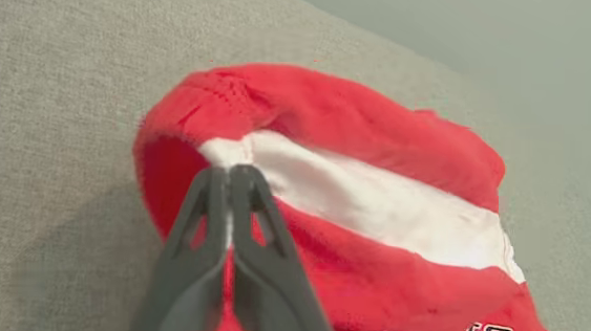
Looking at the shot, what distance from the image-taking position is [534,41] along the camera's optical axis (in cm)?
94.2

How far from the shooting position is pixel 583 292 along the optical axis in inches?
17.68

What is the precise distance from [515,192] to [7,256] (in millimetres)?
406

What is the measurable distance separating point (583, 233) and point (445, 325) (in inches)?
13.34

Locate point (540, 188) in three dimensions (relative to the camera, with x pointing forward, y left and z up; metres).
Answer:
(0.501, -0.218, -0.020)

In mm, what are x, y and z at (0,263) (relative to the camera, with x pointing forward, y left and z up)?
(165, 102, -34)

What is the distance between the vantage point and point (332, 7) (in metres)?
0.821

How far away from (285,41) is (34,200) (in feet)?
0.714

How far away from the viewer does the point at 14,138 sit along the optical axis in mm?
188

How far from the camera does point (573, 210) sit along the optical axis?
0.527 metres

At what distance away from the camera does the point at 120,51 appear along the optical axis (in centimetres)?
24.6

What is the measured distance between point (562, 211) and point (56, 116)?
46.0 cm

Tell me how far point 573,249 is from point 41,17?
0.460 meters

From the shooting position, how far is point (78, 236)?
0.188 meters

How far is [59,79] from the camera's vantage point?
215mm

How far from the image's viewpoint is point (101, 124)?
0.218 metres

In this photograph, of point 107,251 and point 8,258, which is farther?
point 107,251

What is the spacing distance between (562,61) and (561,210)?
58.9cm

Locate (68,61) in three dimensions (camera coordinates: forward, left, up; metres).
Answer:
(0.223, 0.103, 0.048)
